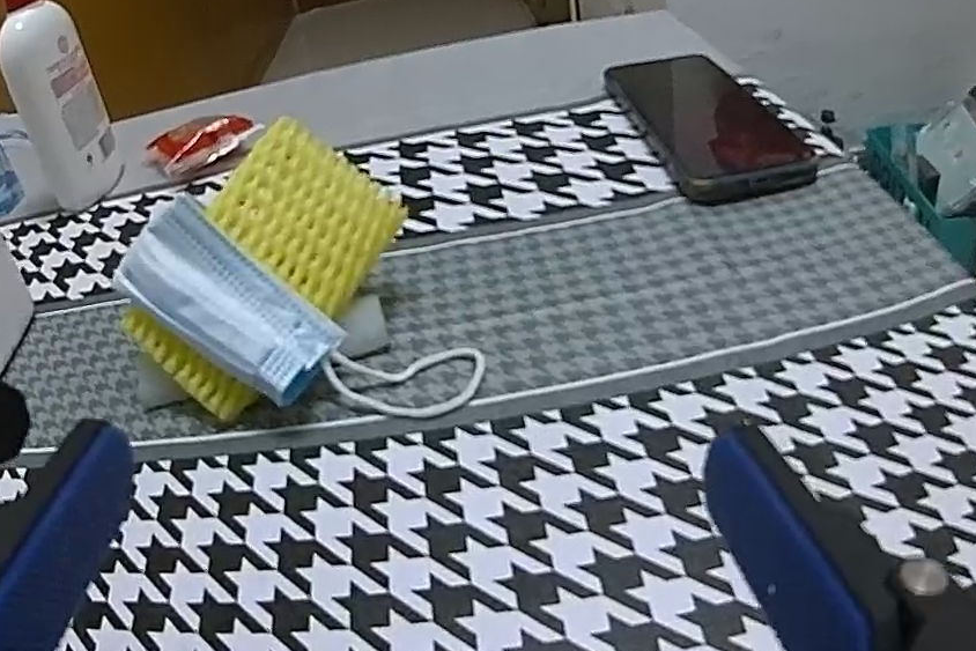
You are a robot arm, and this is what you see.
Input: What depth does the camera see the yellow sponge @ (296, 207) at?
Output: 280 millimeters
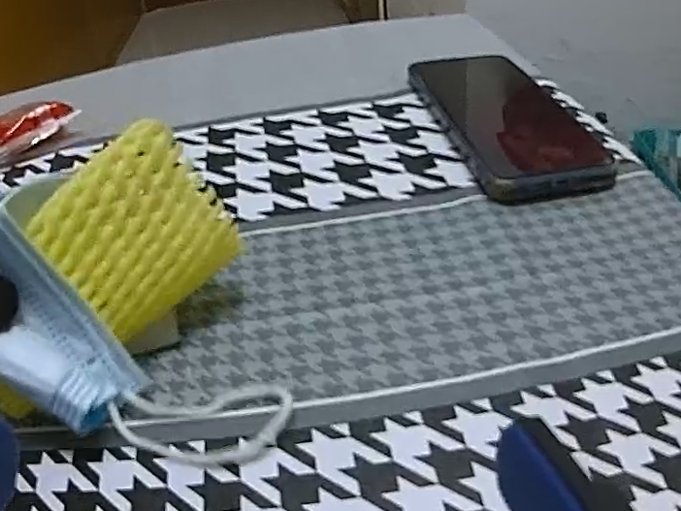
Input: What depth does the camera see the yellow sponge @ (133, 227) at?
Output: 215 millimeters
